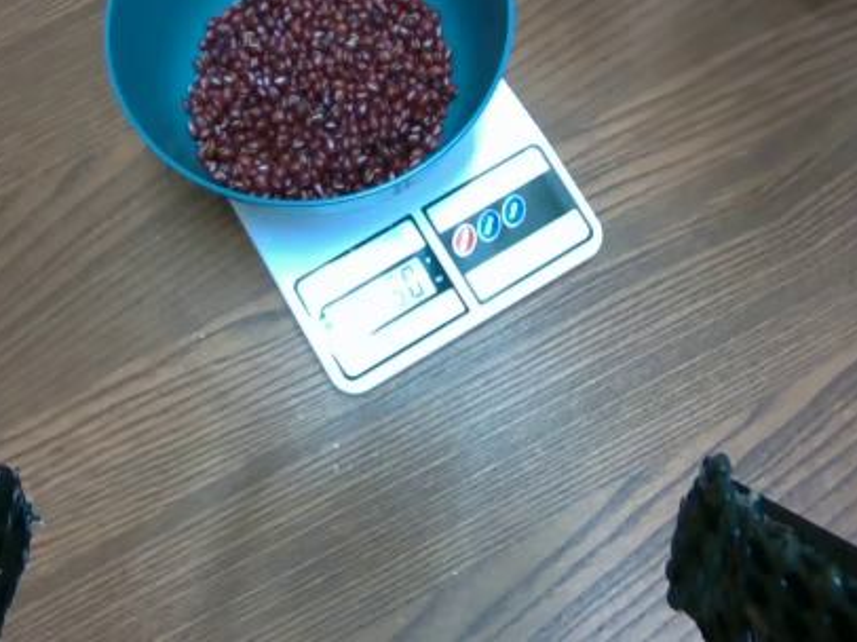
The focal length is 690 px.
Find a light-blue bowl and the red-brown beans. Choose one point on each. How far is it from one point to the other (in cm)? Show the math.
Light-blue bowl: at (153, 9), depth ≈ 30.7 cm
Red-brown beans: at (315, 72), depth ≈ 32.5 cm
Gap across the image ≈ 7.6 cm
Depth gap = 32.5 - 30.7 = 1.8 cm
Total distance = √(gap across the image² + depth gap²) = √(7.6² + 1.8²) = 7.8 cm
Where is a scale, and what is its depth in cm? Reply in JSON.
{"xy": [410, 284], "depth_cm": 33.4}
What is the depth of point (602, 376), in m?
0.34
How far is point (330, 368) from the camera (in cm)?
32.8
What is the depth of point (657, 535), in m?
0.32
